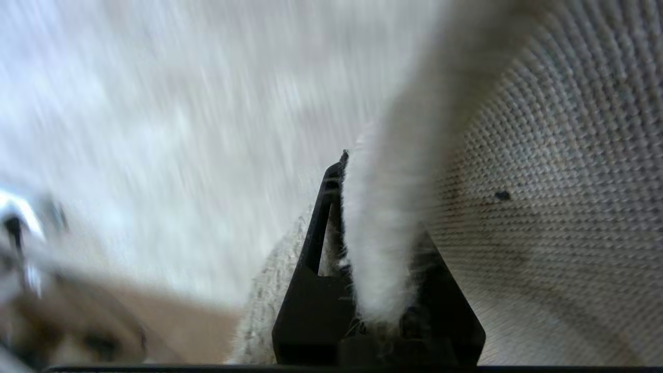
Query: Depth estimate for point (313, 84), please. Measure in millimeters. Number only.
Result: 226
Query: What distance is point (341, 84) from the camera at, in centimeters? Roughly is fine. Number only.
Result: 22
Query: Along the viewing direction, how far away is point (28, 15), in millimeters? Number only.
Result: 299
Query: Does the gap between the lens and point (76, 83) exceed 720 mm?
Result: Nope
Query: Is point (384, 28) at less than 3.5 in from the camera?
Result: Nope
